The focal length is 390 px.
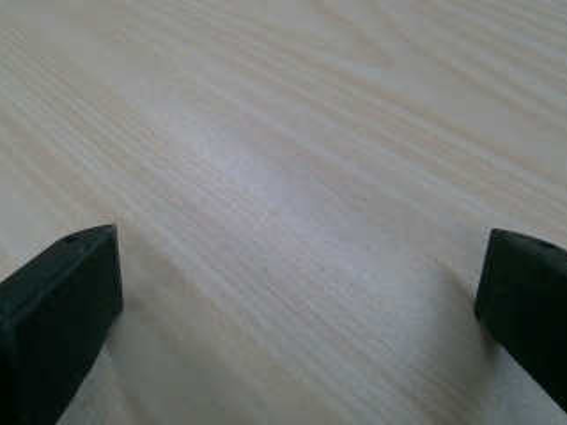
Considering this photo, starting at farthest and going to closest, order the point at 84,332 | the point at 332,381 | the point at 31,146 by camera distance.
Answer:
the point at 31,146 → the point at 332,381 → the point at 84,332

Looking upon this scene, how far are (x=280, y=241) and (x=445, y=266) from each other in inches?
1.77

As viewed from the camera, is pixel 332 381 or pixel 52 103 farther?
pixel 52 103

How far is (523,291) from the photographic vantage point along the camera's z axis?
0.075m

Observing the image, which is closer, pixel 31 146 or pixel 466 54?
pixel 31 146

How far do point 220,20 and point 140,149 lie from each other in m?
0.067

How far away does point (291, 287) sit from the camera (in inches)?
4.00

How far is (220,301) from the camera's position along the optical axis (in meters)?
0.099

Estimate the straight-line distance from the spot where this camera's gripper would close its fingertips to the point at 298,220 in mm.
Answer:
5

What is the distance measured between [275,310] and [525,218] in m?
0.077

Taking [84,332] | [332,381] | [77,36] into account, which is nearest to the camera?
[84,332]

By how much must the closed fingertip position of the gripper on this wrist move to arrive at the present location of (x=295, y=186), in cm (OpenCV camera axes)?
(0.1, -1.4, 0.3)

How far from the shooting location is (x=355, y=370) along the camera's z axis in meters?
0.093

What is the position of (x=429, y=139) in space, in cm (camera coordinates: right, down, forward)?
(4.7, -2.4, 12.7)

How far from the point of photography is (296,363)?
0.305 ft

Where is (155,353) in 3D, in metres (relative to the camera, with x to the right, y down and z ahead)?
(-0.031, 0.034, 0.092)

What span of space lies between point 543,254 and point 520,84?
0.094 metres

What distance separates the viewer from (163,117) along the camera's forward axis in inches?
4.96

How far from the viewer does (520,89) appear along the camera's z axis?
139 millimetres

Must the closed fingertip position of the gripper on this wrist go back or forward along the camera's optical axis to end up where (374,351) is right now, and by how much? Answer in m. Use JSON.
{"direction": "back", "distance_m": 0.017}

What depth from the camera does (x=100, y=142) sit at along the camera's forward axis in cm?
12.0

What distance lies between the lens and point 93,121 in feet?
0.406

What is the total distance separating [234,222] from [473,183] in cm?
7.3

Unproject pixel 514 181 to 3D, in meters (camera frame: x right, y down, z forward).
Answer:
(0.070, -0.009, 0.121)

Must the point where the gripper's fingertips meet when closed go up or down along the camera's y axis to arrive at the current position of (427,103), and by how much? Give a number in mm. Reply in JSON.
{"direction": "up", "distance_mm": 44}

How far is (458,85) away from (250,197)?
3.37 inches

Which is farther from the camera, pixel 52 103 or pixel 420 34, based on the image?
pixel 420 34
